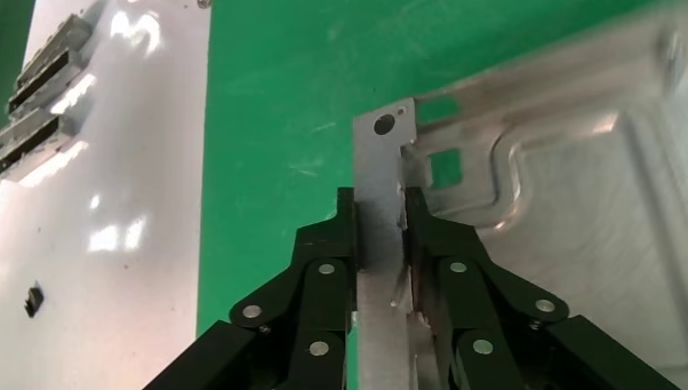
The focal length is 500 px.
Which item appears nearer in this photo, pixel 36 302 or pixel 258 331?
pixel 258 331

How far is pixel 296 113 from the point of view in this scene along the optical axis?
0.887 feet

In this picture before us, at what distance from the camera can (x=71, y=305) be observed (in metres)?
0.52

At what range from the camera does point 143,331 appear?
1.491 feet

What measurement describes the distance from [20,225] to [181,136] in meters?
0.29

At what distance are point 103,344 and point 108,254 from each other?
0.09 metres

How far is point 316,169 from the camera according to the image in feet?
0.83

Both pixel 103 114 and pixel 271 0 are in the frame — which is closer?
pixel 271 0

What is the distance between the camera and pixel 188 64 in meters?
0.49

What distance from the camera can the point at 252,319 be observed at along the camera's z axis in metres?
0.11

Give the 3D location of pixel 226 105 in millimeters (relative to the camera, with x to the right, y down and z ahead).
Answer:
(-70, -54, 299)

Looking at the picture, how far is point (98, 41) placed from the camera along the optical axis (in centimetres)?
57.9

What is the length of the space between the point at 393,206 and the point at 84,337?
18.18 inches

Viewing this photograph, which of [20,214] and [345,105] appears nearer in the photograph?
[345,105]

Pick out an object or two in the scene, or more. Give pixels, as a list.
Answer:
- plate [604, 233]

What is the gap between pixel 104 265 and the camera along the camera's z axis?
50.0 centimetres

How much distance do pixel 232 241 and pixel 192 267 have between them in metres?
0.18

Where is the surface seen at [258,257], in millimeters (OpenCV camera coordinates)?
(-44, 32, 256)
